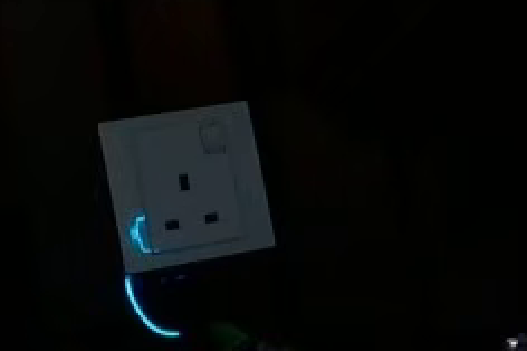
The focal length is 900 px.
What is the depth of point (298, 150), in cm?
51.8
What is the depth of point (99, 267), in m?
0.491
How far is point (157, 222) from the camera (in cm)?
49.4
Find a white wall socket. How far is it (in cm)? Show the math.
Pixel: (186, 177)
Opposite edges: (113, 199), (260, 170)
Apparent span = √((260 - 113)² + (199 - 170)²) = 150 px
Real span ≈ 8.3 cm
Depth = focal length · real span / apparent span = 900 · 8.3 / 150 = 49.8 cm
